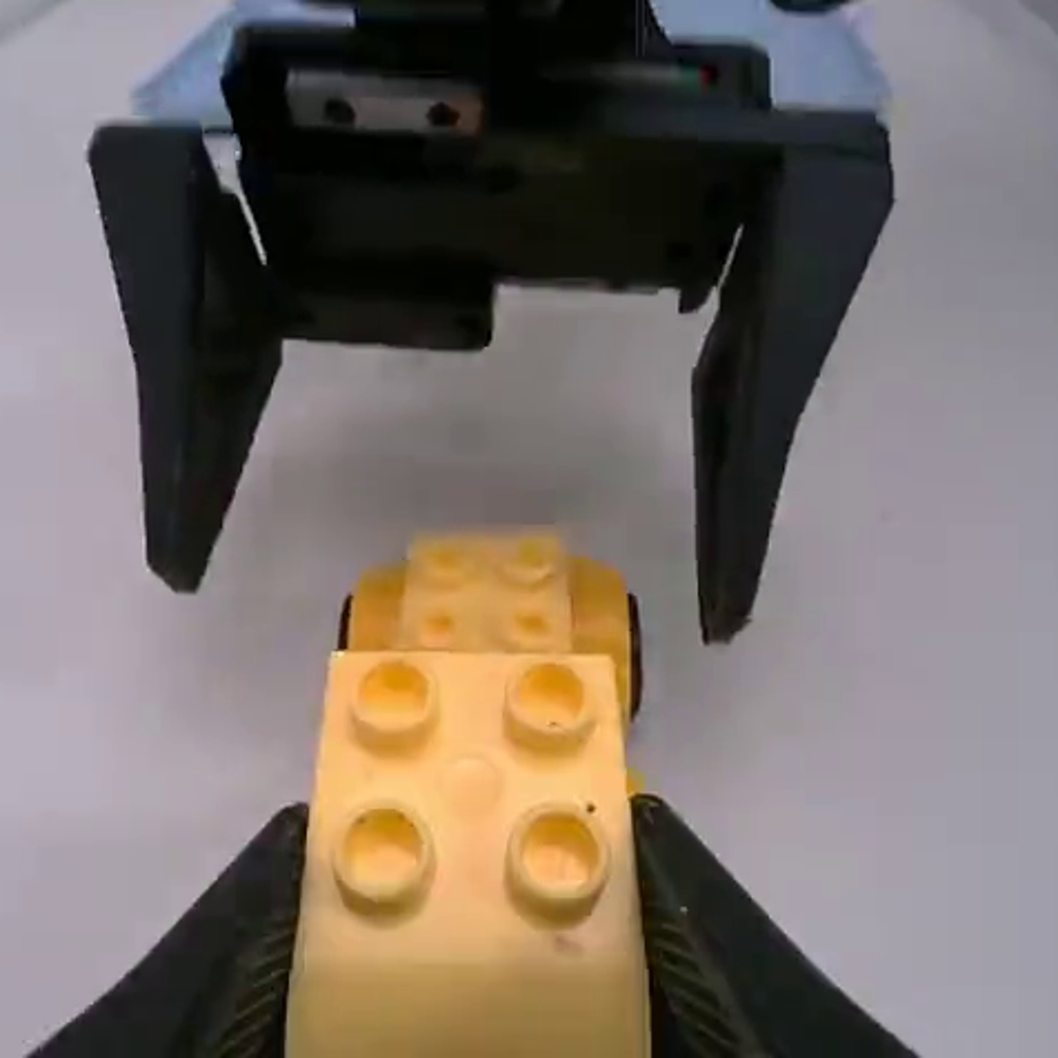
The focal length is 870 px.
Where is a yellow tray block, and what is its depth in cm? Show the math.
Position in the image: (472, 919)
Edge pixels: (307, 854), (632, 854)
Apparent span = 632 − 307 = 325 px
Real span ≈ 3.0 cm
Distance = focal length × real span / apparent span = 870 × 3.0 / 325 = 8.0 cm
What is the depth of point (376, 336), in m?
0.203
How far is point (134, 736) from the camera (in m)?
0.191
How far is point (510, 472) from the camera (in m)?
0.249
